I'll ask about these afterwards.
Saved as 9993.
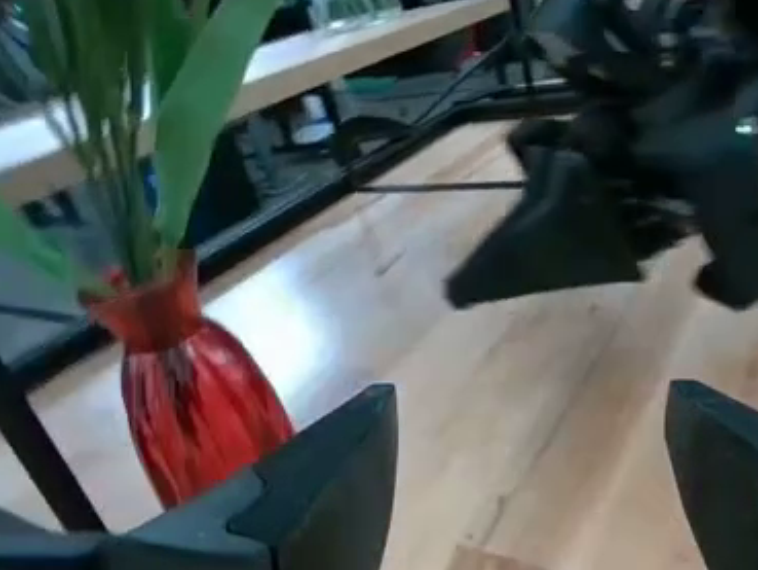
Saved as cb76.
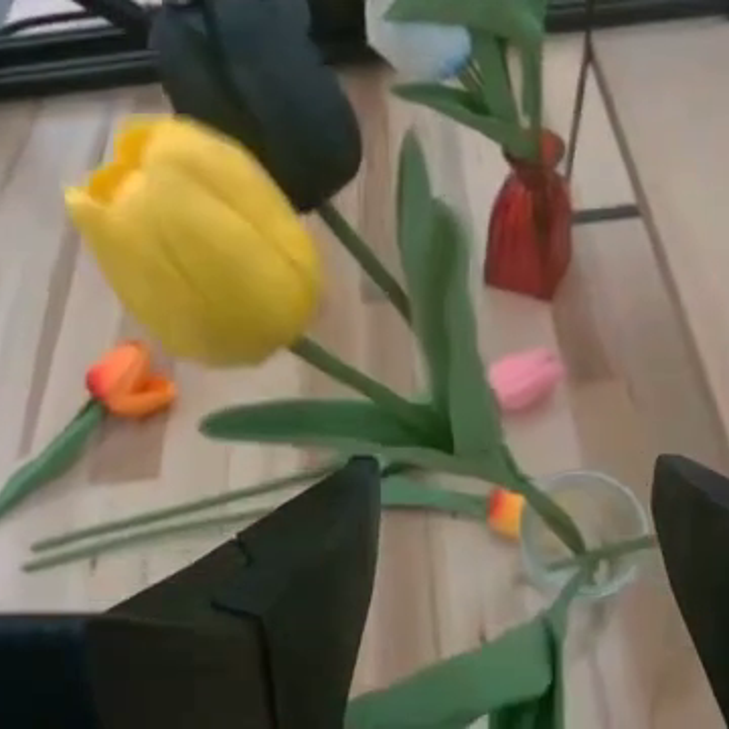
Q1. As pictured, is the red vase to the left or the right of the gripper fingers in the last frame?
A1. Right.

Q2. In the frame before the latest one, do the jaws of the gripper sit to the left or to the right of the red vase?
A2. Right.

